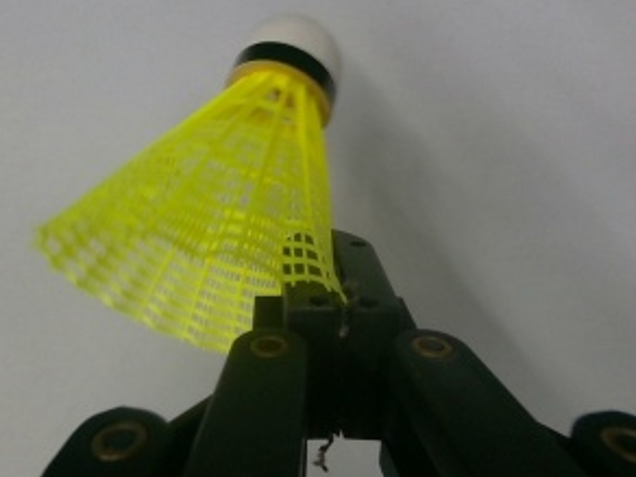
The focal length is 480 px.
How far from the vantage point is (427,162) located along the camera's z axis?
171mm

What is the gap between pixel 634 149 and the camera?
170mm

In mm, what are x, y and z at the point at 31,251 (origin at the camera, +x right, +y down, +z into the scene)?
(-107, 5, 168)

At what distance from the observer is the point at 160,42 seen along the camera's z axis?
0.18m

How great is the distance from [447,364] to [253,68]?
0.06 metres

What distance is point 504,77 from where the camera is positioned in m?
0.18

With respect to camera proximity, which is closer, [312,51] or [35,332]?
[312,51]

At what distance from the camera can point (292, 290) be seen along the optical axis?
82mm

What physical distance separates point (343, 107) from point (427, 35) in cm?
4.2

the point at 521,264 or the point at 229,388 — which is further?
the point at 521,264

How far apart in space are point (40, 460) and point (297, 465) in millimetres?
149

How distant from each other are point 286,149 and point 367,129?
0.10 metres

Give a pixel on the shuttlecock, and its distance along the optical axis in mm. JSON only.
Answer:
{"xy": [216, 229], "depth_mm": 82}

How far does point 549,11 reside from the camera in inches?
7.12

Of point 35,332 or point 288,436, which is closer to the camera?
point 288,436

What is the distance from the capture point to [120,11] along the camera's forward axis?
18.6 cm

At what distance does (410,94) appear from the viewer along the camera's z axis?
17.6 centimetres

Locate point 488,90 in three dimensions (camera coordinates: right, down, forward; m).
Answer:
(0.061, -0.053, 0.175)
